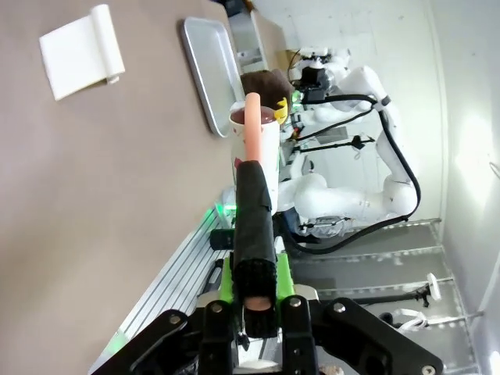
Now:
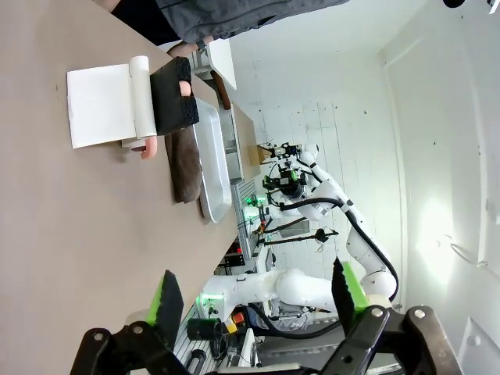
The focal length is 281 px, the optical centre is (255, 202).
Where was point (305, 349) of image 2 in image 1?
[343, 258]
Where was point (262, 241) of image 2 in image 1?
[298, 148]
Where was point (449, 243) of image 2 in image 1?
[488, 161]
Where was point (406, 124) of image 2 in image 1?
[445, 33]
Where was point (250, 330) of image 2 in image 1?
[279, 238]
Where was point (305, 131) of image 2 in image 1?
[339, 36]
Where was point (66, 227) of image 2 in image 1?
[58, 168]
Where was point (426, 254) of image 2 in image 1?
[465, 169]
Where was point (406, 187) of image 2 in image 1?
[447, 97]
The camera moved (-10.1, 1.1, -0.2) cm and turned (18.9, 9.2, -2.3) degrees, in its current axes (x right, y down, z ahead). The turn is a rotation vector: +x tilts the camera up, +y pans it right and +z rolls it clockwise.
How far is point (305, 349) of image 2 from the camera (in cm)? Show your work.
Same point in image 1: (343, 258)
Lens distortion: too large to triangulate
Depth by eye ≈ 369.8 cm
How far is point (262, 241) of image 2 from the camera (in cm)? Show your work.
Same point in image 1: (298, 148)
Lens distortion: small
Without the rotation = (298, 148) rotated by (-18.9, -9.2, 2.3) degrees = (252, 243)
Parallax in x = 252 - 262 = -10 px
Pixels from centre = 252 - 255 = -3 px
Depth = (focal length · move right - pixels from centre · move ahead) / parallax = (281 · (-10.1) - (-3) · (-0.2)) / (-10) = (-2838.1 - 0.6) / (-10) = -2838.7 / (-10) = 283.9 cm
